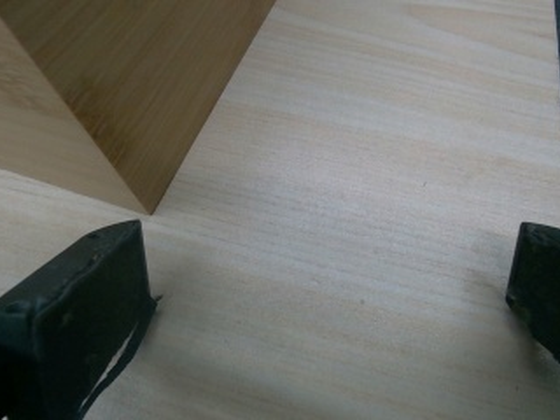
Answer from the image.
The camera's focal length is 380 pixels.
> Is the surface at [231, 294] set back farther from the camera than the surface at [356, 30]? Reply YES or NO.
NO
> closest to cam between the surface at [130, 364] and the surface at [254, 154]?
surface at [130, 364]
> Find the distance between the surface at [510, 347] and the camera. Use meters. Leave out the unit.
0.105
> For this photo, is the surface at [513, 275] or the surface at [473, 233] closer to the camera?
surface at [513, 275]
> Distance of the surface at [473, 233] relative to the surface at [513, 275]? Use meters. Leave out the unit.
0.035
